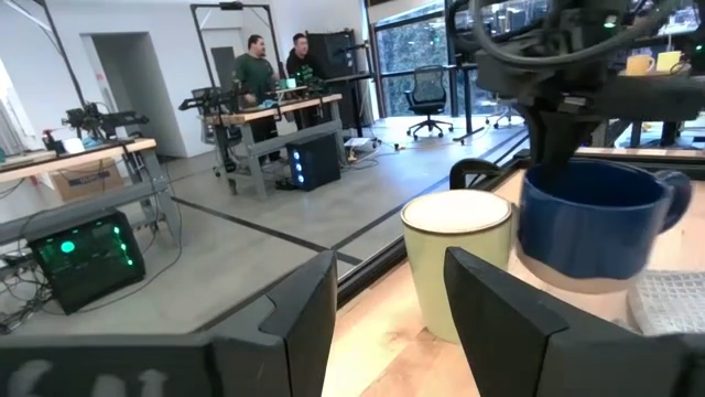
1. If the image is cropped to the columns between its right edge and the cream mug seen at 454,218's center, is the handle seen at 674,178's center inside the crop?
Yes.
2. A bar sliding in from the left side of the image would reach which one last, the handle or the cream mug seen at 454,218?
The handle.
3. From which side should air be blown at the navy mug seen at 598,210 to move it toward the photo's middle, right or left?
Right.
